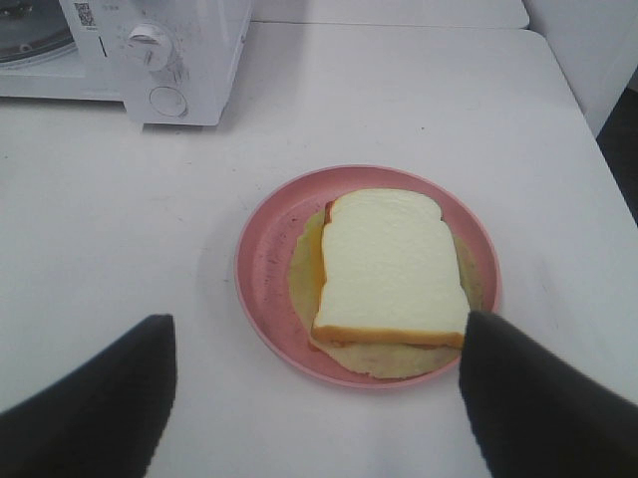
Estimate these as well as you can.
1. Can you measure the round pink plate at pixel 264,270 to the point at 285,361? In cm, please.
roughly 8.1 cm
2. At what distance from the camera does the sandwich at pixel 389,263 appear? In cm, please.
Approximately 36.5 cm.
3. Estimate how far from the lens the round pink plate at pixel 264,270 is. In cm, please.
The camera is 41.6 cm from the round pink plate at pixel 264,270.
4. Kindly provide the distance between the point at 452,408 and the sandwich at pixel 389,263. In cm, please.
Best guess: 10.9 cm.
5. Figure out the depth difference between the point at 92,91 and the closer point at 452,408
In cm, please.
14.7 cm farther.
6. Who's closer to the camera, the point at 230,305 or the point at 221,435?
The point at 221,435 is closer.
